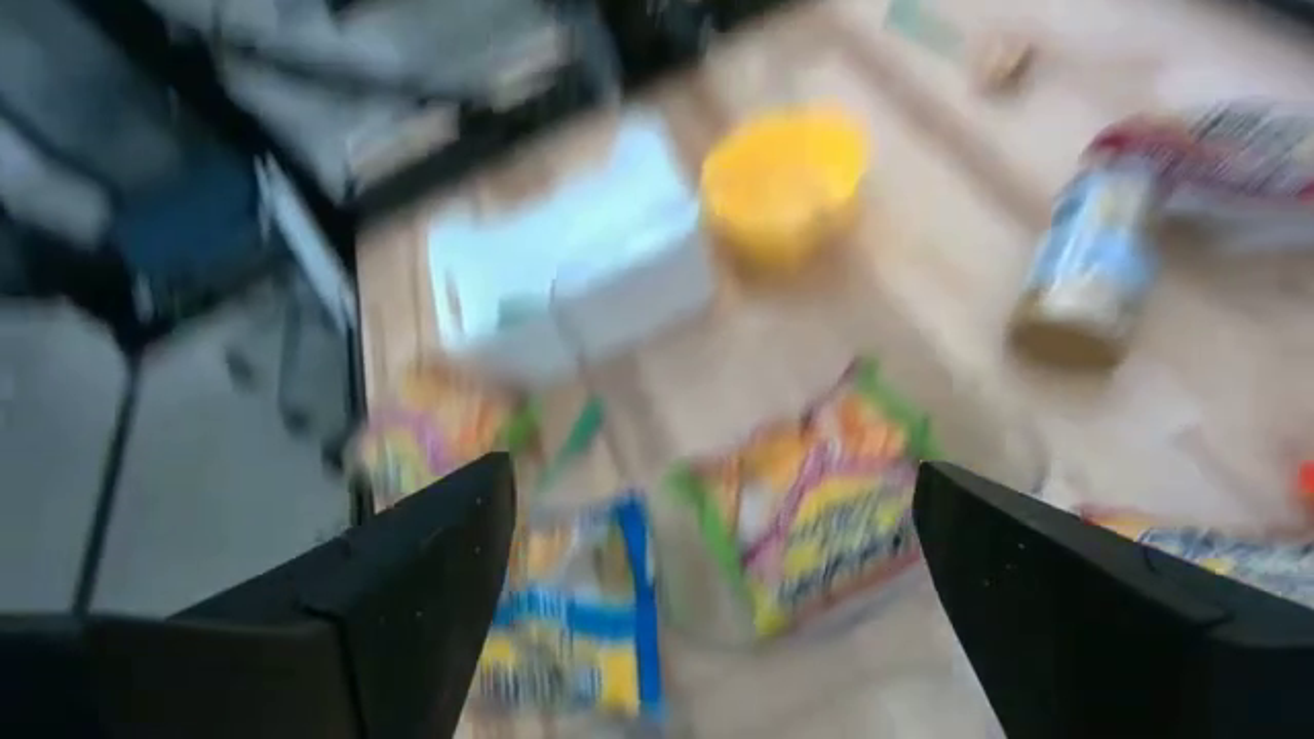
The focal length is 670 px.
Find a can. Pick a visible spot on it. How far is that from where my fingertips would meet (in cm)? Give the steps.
Where the fingertips would meet: at (722, 485), depth ≈ 10.9 cm
Can: at (1097, 259), depth ≈ 34.8 cm
Forward = object depth − fingertip depth = 34.8 − 10.9 = 23.9 cm
Right of the fingertips ≈ 22.1 cm
Down from the fingertips ≈ -7.8 cm
Straight-line distance = √(forward² + right² + down²) = √(23.9² + 22.1² + (-7.8)²) = 33.5 cm
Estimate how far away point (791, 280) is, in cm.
48.1
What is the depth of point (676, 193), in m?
0.532
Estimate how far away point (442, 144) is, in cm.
71.9
